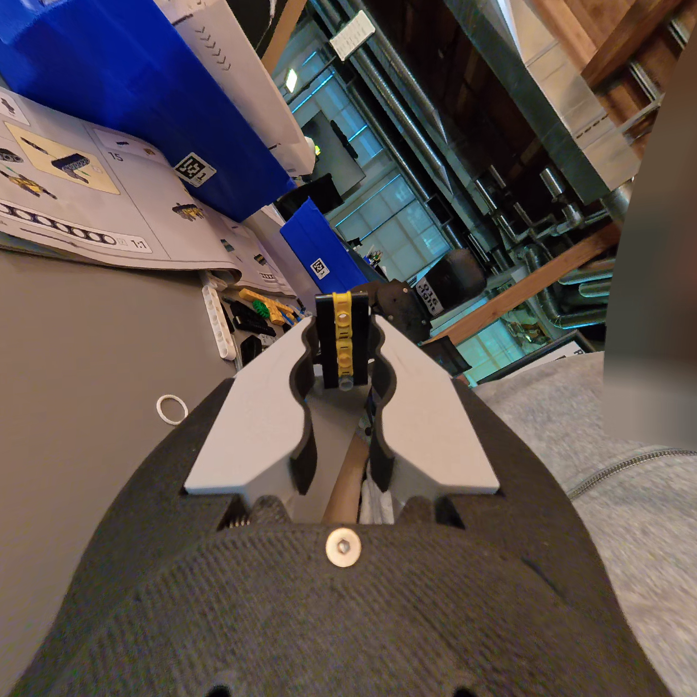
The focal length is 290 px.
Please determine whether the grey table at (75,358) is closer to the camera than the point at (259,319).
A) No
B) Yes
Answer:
B
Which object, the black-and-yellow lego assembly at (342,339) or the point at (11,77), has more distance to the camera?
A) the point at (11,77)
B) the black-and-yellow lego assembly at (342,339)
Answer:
A
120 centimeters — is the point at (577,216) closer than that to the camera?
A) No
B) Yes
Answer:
A
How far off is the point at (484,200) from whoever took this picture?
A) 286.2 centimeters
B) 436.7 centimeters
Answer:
B
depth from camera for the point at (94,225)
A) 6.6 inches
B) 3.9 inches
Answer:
A
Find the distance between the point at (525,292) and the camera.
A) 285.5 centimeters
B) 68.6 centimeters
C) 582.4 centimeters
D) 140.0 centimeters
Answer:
A
